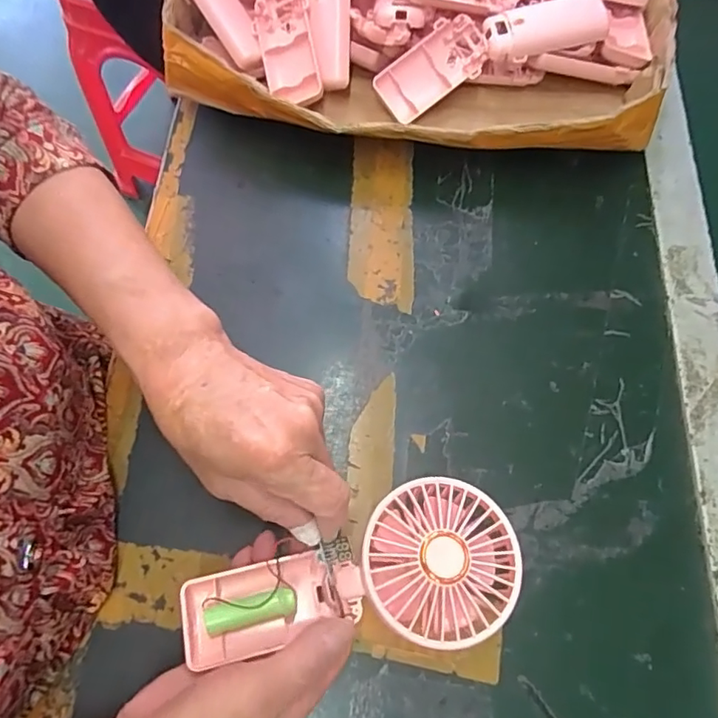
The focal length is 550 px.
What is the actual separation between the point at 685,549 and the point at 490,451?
0.436 feet

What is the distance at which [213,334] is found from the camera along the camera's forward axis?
0.284 meters

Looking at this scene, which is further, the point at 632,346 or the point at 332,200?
the point at 332,200

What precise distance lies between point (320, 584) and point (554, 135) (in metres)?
0.352

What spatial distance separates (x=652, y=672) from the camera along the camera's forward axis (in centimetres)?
31.8

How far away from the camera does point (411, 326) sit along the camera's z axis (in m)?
0.397

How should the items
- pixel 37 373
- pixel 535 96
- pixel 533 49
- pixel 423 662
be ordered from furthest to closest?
pixel 535 96 > pixel 533 49 > pixel 423 662 > pixel 37 373

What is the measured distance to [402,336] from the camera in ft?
1.292

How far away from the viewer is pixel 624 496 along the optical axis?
0.355 metres

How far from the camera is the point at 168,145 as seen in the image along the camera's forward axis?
1.498 feet

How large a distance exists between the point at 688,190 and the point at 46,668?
0.551 meters

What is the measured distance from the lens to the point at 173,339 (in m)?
0.269

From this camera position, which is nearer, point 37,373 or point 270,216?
point 37,373

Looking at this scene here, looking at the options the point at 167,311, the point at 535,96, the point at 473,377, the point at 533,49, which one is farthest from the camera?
the point at 535,96

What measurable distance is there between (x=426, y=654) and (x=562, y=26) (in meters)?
0.466

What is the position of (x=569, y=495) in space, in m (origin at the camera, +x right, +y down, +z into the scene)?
(0.136, 0.088, 0.354)

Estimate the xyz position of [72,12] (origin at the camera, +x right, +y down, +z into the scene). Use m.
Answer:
(-0.507, -0.613, 0.966)

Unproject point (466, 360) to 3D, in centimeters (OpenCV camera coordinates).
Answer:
(7.6, 0.1, 38.7)

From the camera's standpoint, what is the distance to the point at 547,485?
14.03 inches

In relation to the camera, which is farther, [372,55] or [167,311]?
[372,55]

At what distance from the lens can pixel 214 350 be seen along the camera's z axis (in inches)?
10.85

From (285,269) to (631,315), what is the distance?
0.260 m

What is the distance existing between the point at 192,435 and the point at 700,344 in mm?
352
